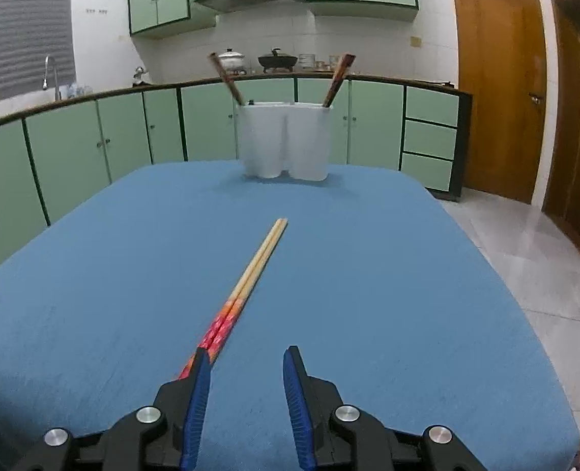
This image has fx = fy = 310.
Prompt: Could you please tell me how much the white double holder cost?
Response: Sorry, the photo can't show that.

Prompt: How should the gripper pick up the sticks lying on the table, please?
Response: Please close the jaws gently around the middle of the sticks and lift them slowly so that they don't slip or roll.

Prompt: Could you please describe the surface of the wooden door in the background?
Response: The brown door shows a visible wood grain.

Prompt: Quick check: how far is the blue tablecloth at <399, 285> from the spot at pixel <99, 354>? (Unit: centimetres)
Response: The blue tablecloth at <399, 285> and the spot at pixel <99, 354> are 24 cm apart.

